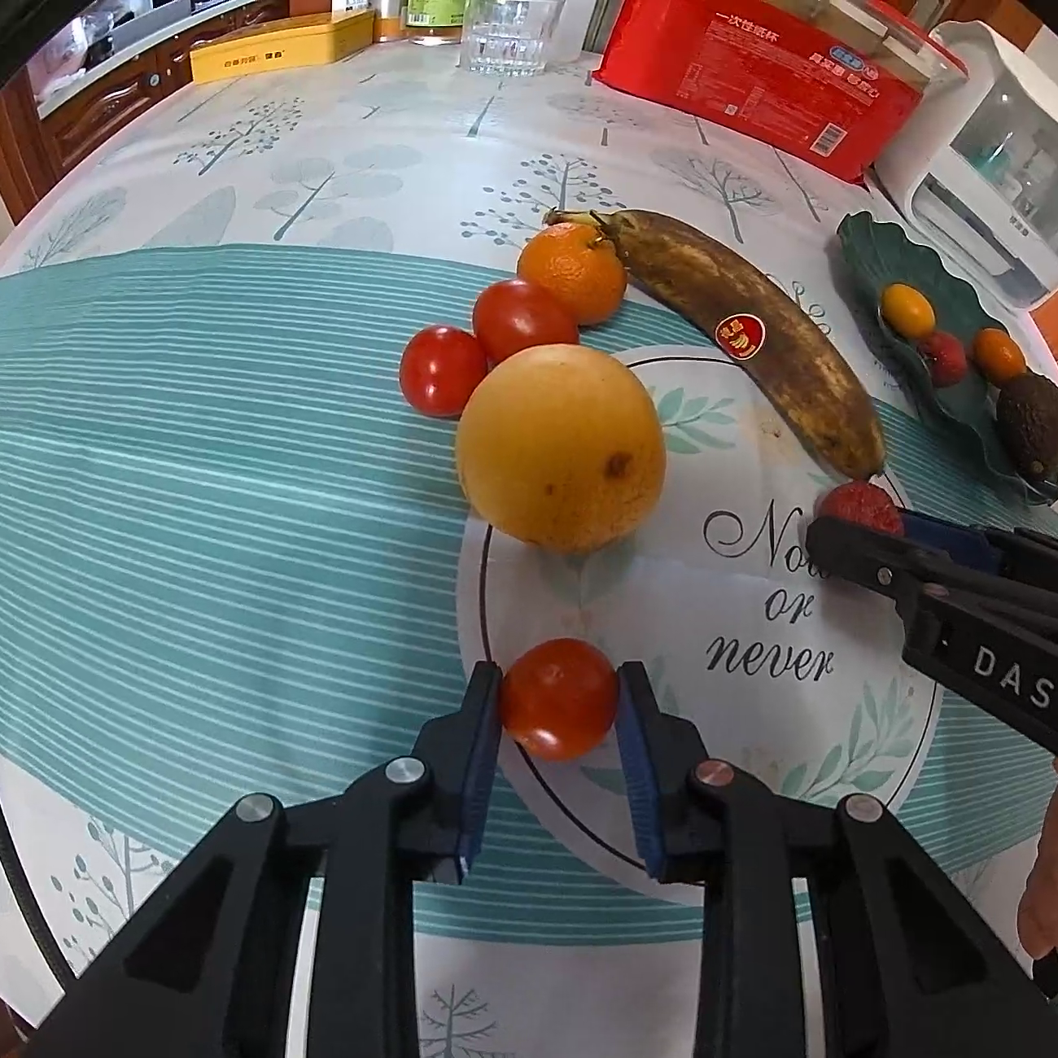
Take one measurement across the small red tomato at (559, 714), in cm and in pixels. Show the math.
Actual span ≈ 2.9 cm
Endpoints: (559, 638), (559, 761)
Apparent span = 761 − 638 = 123 px
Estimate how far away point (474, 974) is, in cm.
10.1
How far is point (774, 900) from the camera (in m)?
0.048
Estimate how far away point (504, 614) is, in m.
0.137
